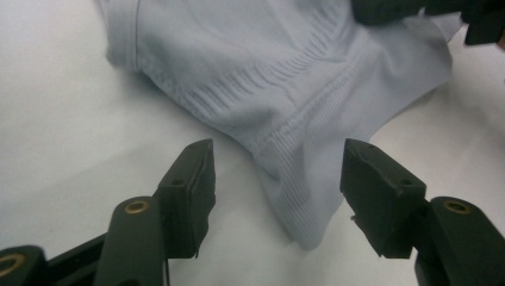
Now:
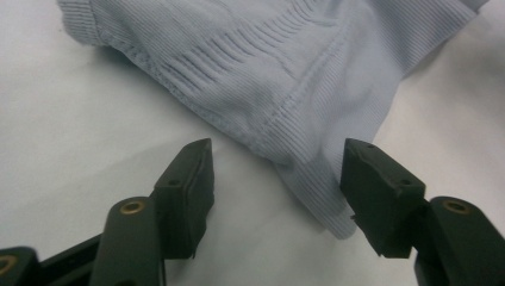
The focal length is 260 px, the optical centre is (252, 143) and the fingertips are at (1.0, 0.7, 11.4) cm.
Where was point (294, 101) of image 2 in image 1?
[289, 128]
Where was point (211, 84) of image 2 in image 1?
[225, 110]
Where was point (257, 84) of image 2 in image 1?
[262, 111]
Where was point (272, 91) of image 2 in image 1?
[272, 117]
